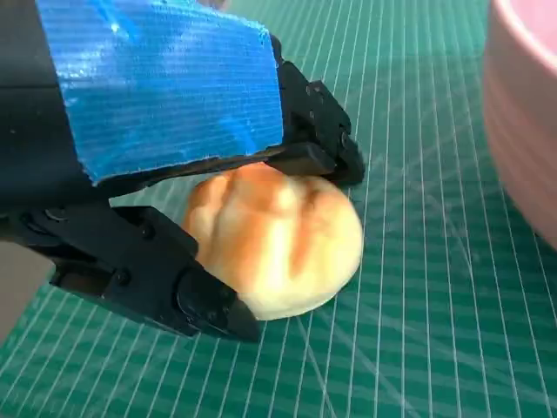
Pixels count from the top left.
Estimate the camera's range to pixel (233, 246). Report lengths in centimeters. 13.0 cm
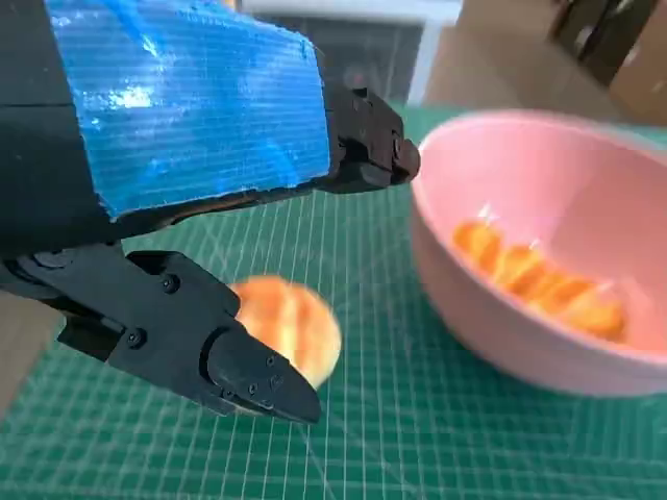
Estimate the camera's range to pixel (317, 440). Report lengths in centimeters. 20.6 cm
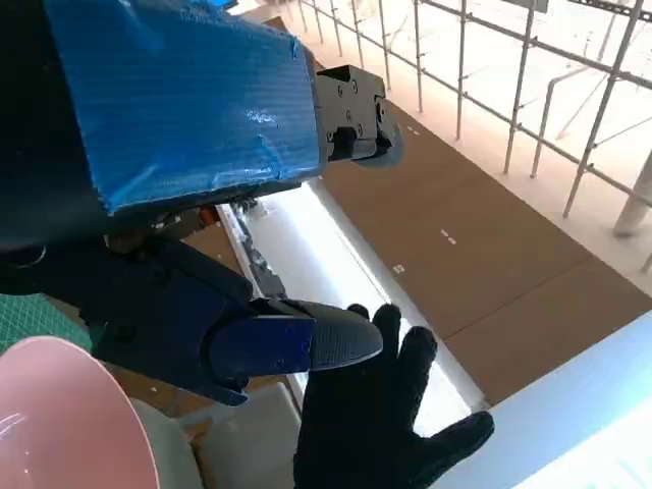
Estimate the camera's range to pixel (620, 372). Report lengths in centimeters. 92.0 cm
